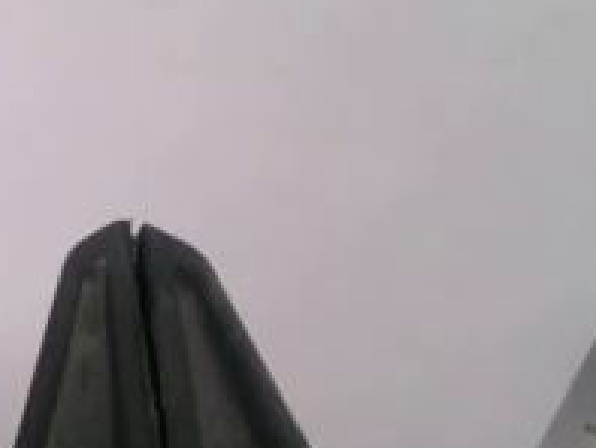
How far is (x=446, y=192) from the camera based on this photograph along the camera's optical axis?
0.387 metres

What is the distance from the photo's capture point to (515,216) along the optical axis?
1.327ft

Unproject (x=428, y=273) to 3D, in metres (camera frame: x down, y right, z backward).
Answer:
(0.021, 0.048, -0.413)

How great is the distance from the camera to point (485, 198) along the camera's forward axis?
395 mm

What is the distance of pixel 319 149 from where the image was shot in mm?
359

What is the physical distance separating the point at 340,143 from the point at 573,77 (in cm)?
7.9

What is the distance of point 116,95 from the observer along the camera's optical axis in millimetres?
323

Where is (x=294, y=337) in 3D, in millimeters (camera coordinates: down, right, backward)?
(48, -3, -421)

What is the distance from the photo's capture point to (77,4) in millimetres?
299

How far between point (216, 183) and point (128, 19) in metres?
0.073

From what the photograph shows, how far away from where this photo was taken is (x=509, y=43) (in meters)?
0.351

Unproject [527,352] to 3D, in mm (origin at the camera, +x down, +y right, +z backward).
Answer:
(57, 95, -460)

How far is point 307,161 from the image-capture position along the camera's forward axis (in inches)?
14.22

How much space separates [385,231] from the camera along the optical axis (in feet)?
1.287
